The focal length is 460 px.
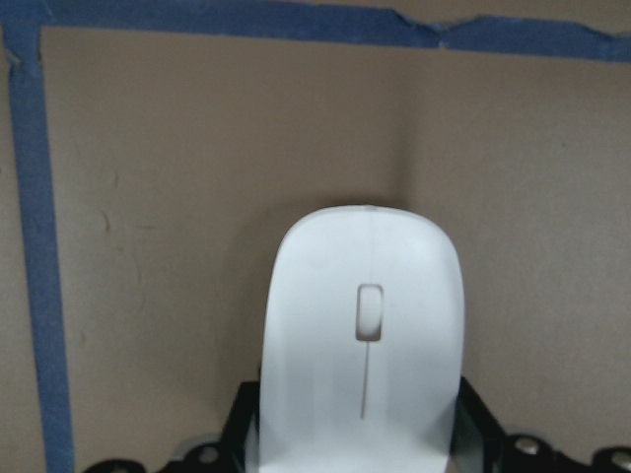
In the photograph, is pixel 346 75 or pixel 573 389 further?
pixel 573 389

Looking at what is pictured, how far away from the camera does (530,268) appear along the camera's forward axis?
0.484 feet

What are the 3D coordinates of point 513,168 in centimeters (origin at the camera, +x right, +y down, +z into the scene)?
(5.9, -2.0, 13.9)

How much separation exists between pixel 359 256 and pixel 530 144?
6.3cm

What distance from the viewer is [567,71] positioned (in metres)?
0.133

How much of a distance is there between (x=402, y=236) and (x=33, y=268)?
113 mm

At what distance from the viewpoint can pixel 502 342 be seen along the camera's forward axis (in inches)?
6.04

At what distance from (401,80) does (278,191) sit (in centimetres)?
4.8

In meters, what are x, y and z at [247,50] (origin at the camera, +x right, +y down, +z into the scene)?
(-0.021, -0.051, 0.128)

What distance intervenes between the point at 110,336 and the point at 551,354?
0.147m

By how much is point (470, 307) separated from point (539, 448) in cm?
5.1

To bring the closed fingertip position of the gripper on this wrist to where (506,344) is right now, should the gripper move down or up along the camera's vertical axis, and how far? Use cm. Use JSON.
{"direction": "up", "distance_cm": 2.3}

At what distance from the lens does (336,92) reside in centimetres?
13.2

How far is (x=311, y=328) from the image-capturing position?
5.11 inches

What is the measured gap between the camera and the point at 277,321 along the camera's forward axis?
130 mm

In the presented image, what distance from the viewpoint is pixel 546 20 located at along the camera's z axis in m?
0.130

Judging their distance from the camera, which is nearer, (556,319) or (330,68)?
(330,68)

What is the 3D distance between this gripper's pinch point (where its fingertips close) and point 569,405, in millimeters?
77

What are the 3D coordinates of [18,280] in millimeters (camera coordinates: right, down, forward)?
(-94, 15, 141)

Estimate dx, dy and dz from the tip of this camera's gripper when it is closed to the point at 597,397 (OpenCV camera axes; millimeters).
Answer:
(87, -2, 1)

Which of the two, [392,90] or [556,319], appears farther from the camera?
[556,319]

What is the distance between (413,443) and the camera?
119 millimetres

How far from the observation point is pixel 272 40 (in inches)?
5.02

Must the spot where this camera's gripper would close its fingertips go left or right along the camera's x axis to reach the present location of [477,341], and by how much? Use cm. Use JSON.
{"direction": "right", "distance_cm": 4.2}

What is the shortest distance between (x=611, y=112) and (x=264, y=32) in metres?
0.106
